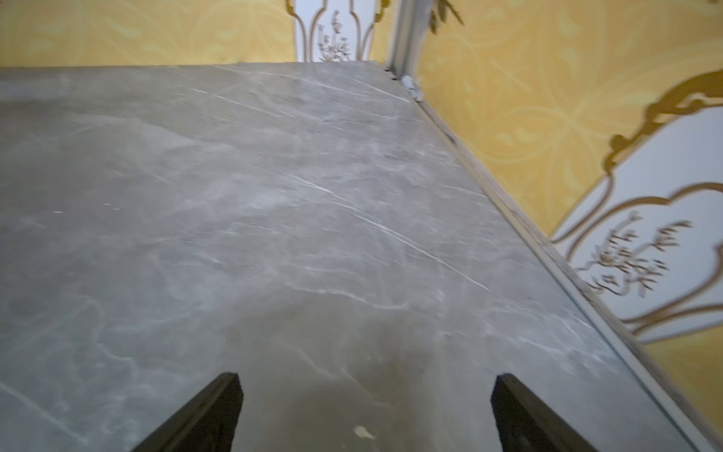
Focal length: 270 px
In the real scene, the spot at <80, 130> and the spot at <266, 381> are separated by 27.7 centimeters, point to point.
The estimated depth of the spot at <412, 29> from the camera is 44.7 centimeters.
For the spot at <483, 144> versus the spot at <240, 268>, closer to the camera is the spot at <240, 268>.
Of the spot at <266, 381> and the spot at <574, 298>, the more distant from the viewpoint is the spot at <574, 298>.
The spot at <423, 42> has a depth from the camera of 44.1 centimeters.
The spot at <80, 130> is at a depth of 24.8 centimeters.
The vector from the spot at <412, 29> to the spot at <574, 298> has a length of 42.8 centimeters.
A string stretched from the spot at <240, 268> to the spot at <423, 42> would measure 43.4 centimeters.
